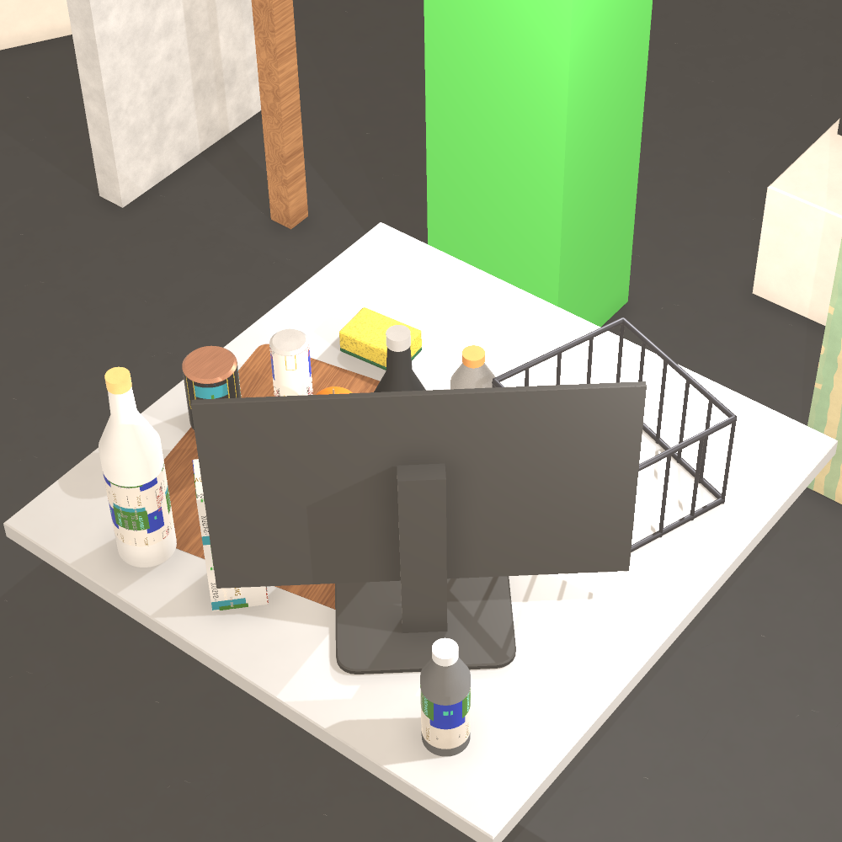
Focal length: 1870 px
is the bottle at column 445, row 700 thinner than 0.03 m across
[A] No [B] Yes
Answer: [A] No
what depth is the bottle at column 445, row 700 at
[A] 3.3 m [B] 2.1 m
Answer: [B] 2.1 m
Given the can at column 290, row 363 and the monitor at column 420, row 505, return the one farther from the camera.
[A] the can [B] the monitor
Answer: [A] the can
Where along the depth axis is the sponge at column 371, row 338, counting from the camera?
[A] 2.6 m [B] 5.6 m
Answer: [A] 2.6 m
